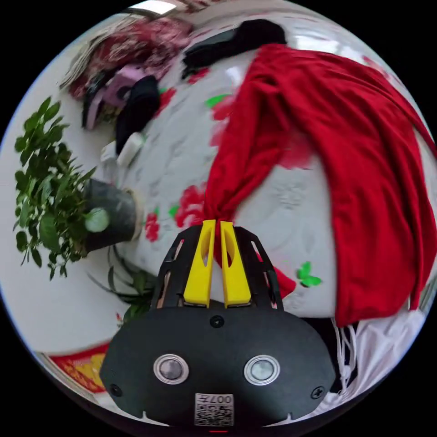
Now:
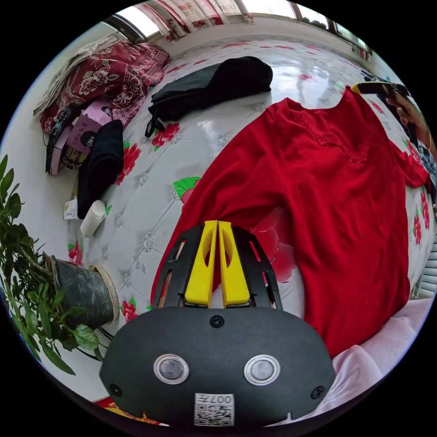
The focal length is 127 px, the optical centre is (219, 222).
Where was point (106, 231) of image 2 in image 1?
[142, 156]
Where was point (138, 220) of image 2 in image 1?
[172, 135]
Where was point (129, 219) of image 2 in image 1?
[165, 138]
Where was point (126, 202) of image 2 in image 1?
[163, 127]
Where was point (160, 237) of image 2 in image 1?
[191, 141]
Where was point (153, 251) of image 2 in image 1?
[183, 154]
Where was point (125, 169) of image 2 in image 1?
[162, 105]
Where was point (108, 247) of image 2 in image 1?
[142, 169]
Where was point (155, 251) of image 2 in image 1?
[185, 154]
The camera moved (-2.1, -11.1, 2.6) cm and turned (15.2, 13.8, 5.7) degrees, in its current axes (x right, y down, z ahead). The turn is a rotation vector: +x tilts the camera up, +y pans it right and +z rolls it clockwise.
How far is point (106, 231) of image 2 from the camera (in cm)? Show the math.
Same point in image 1: (142, 156)
Lens distortion: too large to triangulate
Depth ≈ 25.5 cm
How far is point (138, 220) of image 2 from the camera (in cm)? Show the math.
Same point in image 1: (172, 135)
Lens distortion: too large to triangulate
Depth ≈ 21.9 cm
